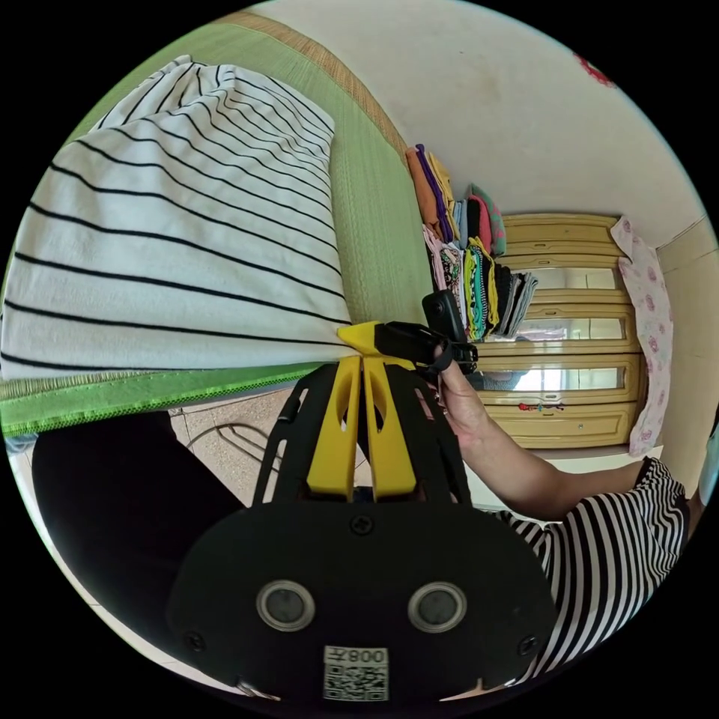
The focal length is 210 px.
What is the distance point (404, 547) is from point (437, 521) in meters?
0.012

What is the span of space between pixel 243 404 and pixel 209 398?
87.7cm

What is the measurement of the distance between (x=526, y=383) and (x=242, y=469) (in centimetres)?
269.1

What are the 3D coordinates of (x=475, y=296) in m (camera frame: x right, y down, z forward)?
(0.633, -0.387, 1.060)

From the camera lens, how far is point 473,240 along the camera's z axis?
100.7cm

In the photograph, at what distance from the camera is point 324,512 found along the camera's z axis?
5.0 cm

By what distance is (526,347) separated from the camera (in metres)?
1.896

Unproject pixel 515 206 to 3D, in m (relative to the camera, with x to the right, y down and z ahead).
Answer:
(1.662, -1.722, 1.538)

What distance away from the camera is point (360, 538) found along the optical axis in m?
0.045

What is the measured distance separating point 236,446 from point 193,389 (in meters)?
0.911

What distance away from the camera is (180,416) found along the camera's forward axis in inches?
26.29

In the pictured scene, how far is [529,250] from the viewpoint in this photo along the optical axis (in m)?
1.663

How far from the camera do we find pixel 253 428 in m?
0.948

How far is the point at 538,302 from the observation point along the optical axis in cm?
175.3

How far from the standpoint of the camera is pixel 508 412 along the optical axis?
6.853ft

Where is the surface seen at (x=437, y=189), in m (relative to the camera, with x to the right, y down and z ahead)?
(0.458, -1.082, 0.990)

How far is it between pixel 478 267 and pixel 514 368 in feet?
5.051

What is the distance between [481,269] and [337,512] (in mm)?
1307
